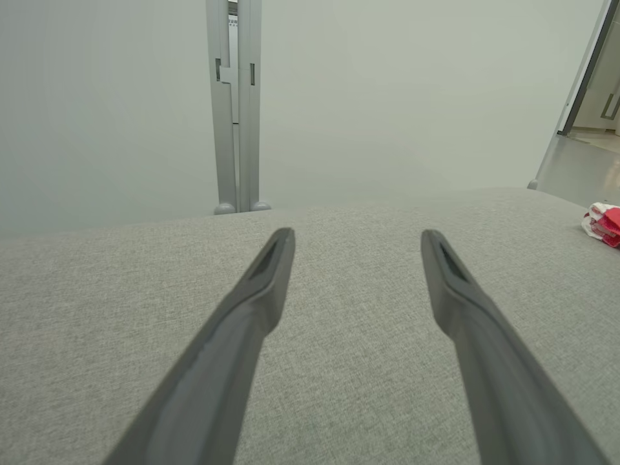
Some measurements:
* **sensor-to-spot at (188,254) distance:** 10.6 inches
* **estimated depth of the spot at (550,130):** 35.4 inches
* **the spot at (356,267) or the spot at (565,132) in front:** the spot at (356,267)
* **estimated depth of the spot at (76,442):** 5.6 inches
